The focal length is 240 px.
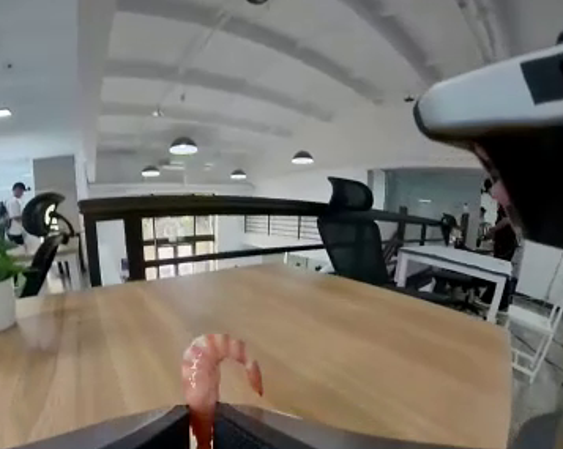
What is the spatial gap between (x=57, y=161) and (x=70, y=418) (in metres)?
5.617

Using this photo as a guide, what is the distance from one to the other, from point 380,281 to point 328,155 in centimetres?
607.0

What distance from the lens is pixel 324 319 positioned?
1.475ft

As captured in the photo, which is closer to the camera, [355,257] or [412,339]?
[412,339]

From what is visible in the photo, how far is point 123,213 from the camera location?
0.664 meters

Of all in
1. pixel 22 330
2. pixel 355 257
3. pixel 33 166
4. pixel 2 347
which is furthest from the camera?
pixel 33 166

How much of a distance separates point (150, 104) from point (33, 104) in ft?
7.854

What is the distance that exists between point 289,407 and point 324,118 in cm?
696.2

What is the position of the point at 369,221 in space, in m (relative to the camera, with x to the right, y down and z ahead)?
(0.489, -0.028, 1.398)

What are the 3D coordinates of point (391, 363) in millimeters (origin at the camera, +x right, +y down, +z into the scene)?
(170, 183, 309)

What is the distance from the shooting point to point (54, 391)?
13.4 centimetres

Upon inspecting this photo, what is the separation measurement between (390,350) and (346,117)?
6.920 meters

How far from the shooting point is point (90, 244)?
0.588m

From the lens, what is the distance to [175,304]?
1.452 feet

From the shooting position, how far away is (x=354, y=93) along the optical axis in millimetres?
5366

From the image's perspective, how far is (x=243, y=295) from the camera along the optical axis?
1.781 ft

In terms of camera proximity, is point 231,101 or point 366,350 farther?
point 231,101

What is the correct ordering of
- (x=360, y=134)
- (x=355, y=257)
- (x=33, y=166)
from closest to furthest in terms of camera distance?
(x=355, y=257) < (x=33, y=166) < (x=360, y=134)

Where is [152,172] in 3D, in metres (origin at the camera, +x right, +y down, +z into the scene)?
(-3.582, -1.686, 6.357)

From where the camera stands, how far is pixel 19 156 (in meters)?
3.020

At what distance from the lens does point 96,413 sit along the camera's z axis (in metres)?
0.130

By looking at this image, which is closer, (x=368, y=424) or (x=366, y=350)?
(x=368, y=424)

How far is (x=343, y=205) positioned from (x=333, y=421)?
1130 millimetres
